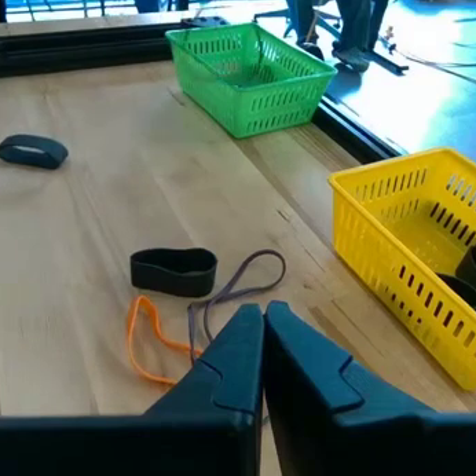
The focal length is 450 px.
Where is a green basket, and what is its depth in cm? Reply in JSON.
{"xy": [226, 54], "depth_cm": 51.1}
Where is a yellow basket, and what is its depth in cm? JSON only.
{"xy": [425, 205], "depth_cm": 34.2}
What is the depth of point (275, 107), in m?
0.413
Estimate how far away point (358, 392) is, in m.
0.063
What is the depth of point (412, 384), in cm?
24.5
